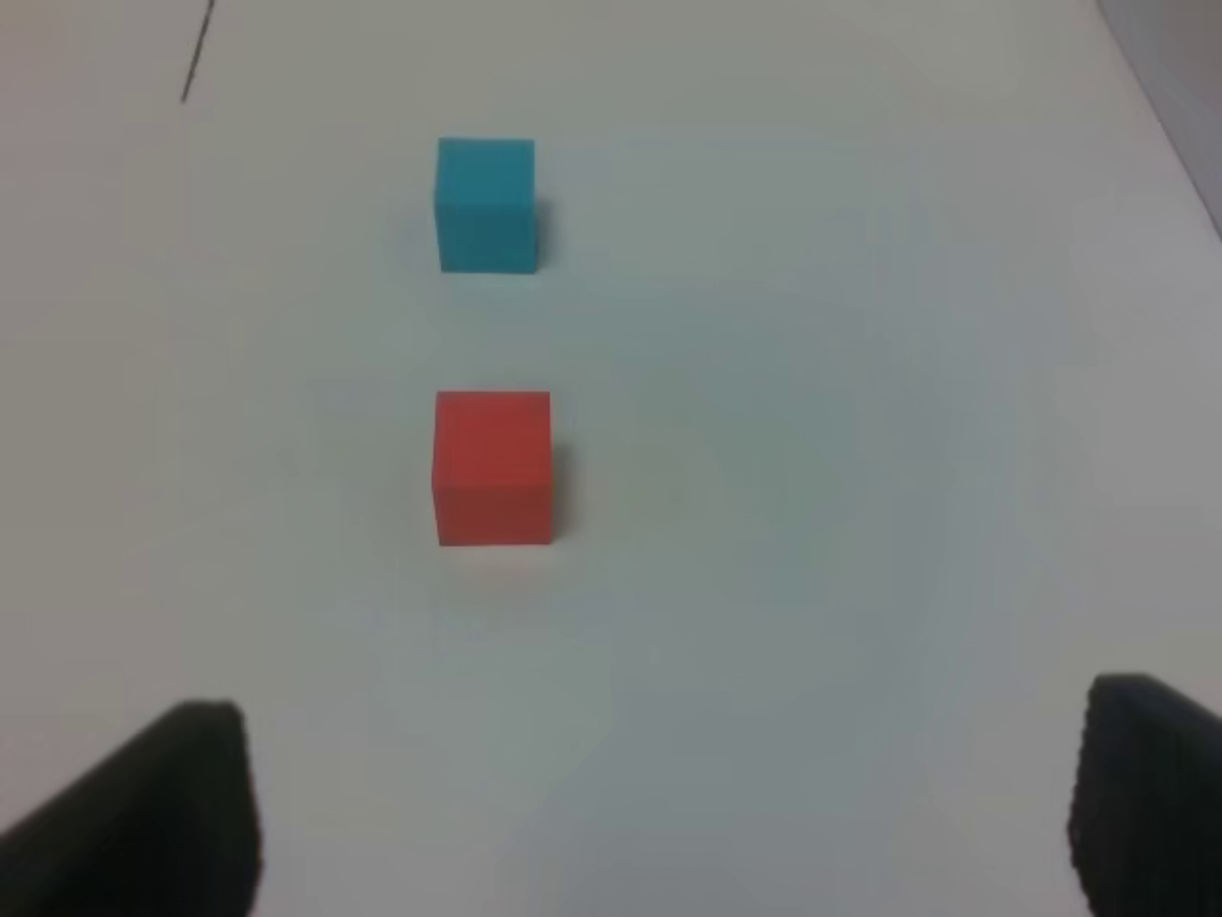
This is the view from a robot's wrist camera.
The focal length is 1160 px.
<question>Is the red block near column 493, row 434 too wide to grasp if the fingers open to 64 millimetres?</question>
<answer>No.</answer>
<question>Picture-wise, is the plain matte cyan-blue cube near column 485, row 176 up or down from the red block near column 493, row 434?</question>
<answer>Up.</answer>
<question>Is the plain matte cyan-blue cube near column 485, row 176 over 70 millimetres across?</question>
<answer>No.</answer>
